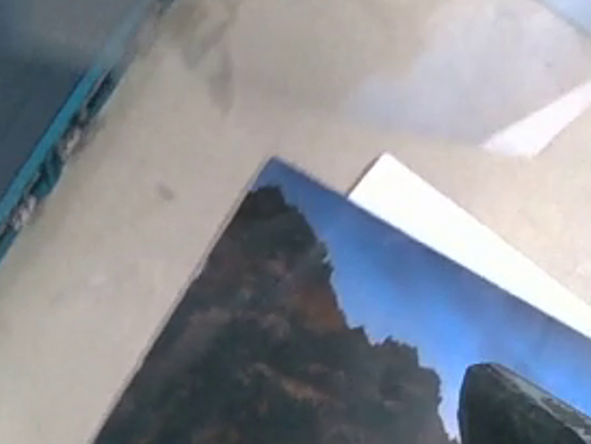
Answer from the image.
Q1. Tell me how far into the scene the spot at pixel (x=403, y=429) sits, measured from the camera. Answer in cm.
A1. approx. 42.7 cm

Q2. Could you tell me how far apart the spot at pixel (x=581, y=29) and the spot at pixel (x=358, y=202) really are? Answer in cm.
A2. approx. 16.3 cm

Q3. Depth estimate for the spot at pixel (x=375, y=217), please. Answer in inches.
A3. approx. 18.0 in

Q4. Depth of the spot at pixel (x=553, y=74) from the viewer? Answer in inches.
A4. approx. 19.6 in

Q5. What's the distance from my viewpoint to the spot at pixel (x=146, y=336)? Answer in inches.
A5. approx. 16.8 in

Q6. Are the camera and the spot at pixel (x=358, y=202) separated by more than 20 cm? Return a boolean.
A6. true

